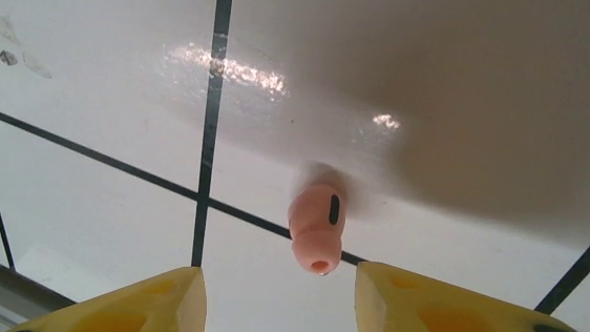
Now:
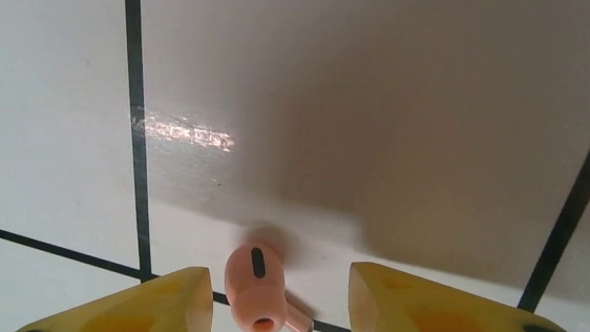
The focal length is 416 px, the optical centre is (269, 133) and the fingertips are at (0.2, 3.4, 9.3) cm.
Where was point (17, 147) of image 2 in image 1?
[92, 62]
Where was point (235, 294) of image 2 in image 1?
[296, 233]
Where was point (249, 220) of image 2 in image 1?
[315, 160]
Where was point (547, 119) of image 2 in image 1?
out of view
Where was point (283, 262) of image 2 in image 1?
[345, 203]
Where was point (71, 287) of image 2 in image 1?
[128, 200]
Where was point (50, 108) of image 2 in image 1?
[131, 26]
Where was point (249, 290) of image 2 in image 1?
[309, 233]
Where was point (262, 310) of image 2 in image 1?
[320, 253]
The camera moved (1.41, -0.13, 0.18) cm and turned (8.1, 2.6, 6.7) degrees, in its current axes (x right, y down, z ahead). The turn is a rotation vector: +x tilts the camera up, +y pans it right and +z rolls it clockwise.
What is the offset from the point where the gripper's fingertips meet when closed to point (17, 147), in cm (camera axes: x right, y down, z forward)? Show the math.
In image 1: (92, 62)
Lens distortion: small
Corrected for the turn = (92, 62) rotated by (-8.1, -2.6, -6.7) degrees = (68, 143)
Disparity in x = 68 - 17 = 51 px
Pixels from centre = 68 - 269 = -201 px
Depth = (focal length × move right - pixels from centre × move ahead) / disparity = (416 × 1.41 - (-201) × 0.18) / 51 = (586.56 - (-36.18)) / 51 = 622.74 / 51 = 12.2 cm
Right of the camera = (x - centre x) × depth / focal length = (17 - 269) × 12.2 / 416 = -7.4 cm
Down from the camera = (y - centre y) × depth / focal length = (147 - 133) × 12.2 / 416 = 0.4 cm
Offset = (right, down, depth) - fingertips = (-7.4, 0.4, 12.2) - (0.2, 3.4, 9.3) = (-7.6, -3.0, 2.9) cm
Would closing now pinch that exact spot? no
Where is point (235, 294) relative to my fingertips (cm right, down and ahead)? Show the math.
In image 1: (296, 233)
Lens distortion: small
Corrected for the turn = (296, 233) rotated by (-8.1, -2.6, -6.7) degrees = (293, 294)
Disparity in x = 293 - 235 = 58 px
Pixels from centre = 293 - 269 = 24 px
Depth = (focal length × move right - pixels from centre × move ahead) / disparity = (416 × 1.41 - 24 × 0.18) / 58 = (586.56 - 4.32) / 58 = 582.24 / 58 = 10.0 cm
Right of the camera = (x - centre x) × depth / focal length = (235 - 269) × 10.0 / 416 = -0.8 cm
Down from the camera = (y - centre y) × depth / focal length = (294 - 133) × 10.0 / 416 = 3.9 cm
Offset = (right, down, depth) - fingertips = (-0.8, 3.9, 10.0) - (0.2, 3.4, 9.3) = (-1.0, 0.5, 0.7) cm
Would closing now pinch that exact spot? yes
